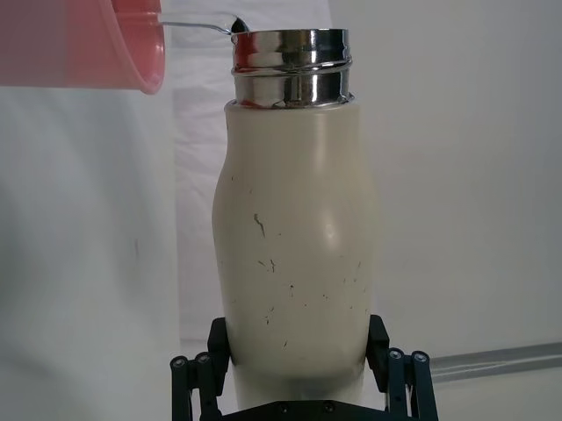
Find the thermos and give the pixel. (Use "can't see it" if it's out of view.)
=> (299, 246)
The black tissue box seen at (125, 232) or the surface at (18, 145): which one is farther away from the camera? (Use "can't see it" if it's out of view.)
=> can't see it
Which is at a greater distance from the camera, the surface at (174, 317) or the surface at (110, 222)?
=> Of the surface at (174, 317) and the surface at (110, 222), the more remote from the camera is the surface at (174, 317).
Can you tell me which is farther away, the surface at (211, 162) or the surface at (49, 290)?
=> Checking the surface at (211, 162) against the surface at (49, 290), the farther from the camera turns out to be the surface at (211, 162).
